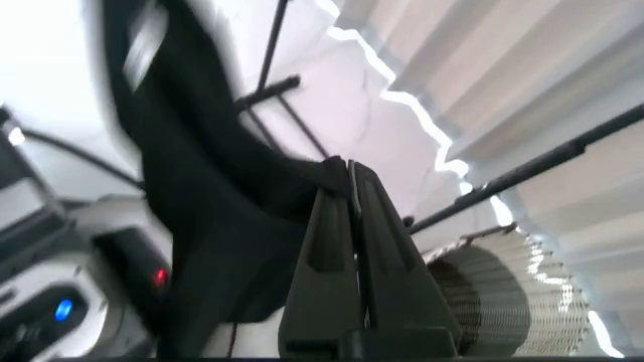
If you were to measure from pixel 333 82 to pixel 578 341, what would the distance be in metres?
1.179

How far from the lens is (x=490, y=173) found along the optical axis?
1.338m

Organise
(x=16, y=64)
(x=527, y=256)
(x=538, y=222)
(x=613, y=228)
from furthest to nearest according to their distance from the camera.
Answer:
(x=538, y=222)
(x=613, y=228)
(x=16, y=64)
(x=527, y=256)

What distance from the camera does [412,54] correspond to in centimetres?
137.9

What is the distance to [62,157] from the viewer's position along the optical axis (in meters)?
0.936

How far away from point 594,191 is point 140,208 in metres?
1.400

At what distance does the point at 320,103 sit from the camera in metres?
1.353

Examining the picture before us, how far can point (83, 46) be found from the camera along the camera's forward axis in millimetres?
1083

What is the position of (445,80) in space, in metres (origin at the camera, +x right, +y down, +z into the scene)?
(0.526, -0.418, 1.346)

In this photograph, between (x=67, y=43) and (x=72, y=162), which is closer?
(x=72, y=162)

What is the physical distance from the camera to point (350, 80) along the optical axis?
145.5 centimetres

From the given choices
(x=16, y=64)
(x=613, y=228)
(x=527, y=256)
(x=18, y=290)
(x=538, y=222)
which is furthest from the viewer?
(x=538, y=222)

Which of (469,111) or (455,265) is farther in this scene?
(469,111)

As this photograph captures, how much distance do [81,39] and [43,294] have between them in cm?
101.3

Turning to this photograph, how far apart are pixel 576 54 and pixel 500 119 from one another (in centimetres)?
30.4

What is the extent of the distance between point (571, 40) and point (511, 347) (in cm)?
90.6

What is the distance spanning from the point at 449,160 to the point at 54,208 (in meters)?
1.361

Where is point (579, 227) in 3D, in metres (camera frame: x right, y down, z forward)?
(0.984, 0.175, 1.212)

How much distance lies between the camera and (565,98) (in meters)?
1.026

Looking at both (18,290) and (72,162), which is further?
(72,162)

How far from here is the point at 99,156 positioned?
0.973 metres

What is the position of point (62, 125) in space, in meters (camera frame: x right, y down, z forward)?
(-0.769, -0.169, 0.968)

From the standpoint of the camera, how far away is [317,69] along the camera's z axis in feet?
4.664
